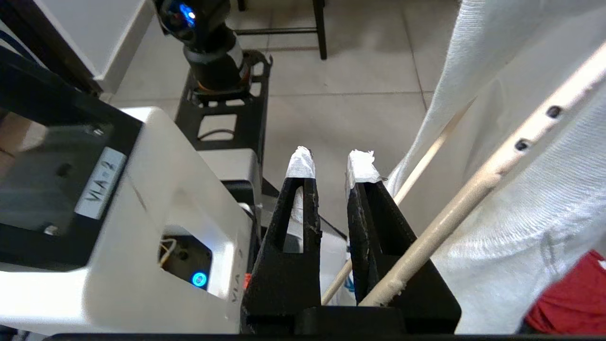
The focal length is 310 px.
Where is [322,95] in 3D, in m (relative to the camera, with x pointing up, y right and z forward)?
(0.270, 0.062, 1.091)

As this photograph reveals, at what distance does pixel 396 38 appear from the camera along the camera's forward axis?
1216mm

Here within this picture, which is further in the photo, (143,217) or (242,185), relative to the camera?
(242,185)

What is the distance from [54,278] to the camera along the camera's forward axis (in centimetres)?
15.1

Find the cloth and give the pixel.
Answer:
(535,199)

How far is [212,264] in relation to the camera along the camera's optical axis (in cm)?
34.1

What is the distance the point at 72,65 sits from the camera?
1080 millimetres

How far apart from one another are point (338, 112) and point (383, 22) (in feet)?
1.735

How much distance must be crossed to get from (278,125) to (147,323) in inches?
34.56

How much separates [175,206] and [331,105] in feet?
2.815

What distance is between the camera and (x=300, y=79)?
1.141 meters

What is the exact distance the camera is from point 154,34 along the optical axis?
136.3 cm

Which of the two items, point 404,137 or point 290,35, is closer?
point 404,137

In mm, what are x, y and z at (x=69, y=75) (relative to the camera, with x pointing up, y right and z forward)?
(351, -856, 1099)

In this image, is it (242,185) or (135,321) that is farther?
(242,185)

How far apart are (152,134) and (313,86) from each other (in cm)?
96.2

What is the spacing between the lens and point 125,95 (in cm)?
118.0

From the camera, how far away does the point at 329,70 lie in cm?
115.2
